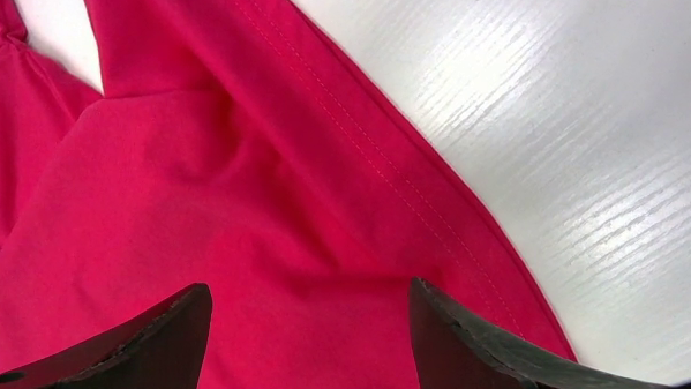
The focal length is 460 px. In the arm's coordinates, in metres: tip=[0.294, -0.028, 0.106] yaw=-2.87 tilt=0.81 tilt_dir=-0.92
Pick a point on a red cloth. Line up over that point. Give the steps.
Red cloth: pixel (241, 163)
Going straight down, the gripper lands at: (372, 250)
Offset right in the picture ≈ -0.065 m
Offset up in the picture ≈ 0.043 m
Picture right, in the arm's axes = (cos(yaw), sin(yaw)) = (cos(-2.87), sin(-2.87)) = (-0.963, -0.268)
Picture up, in the arm's axes = (-sin(yaw), cos(yaw)) = (0.268, -0.963)
Move = offset right × picture right + offset up × picture up = -0.065 × (-0.963, -0.268) + 0.043 × (0.268, -0.963) = (0.074, -0.024) m
New position = tip + move = (0.294, -0.028) + (0.074, -0.024) = (0.368, -0.052) m
Length of the move = √(0.074² + (-0.024)²) = 0.078 m
Lined up before moving (within 0.02 m)? 0.078 ≥ 0.02, so no
